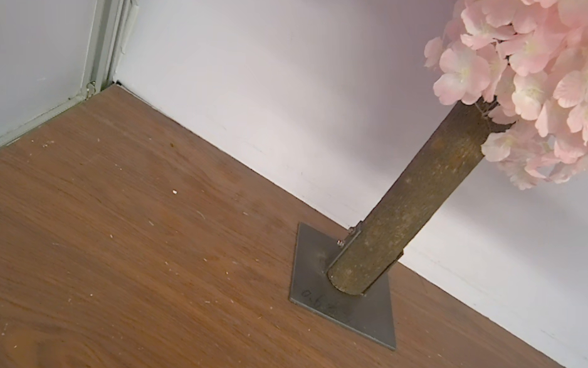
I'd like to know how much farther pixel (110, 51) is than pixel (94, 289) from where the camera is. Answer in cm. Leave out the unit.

24.7

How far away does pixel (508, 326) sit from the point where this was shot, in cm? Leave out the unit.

72.7

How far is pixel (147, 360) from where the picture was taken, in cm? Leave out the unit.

35.0

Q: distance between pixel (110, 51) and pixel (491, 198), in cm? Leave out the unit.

59.3

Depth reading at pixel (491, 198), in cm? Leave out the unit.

64.3

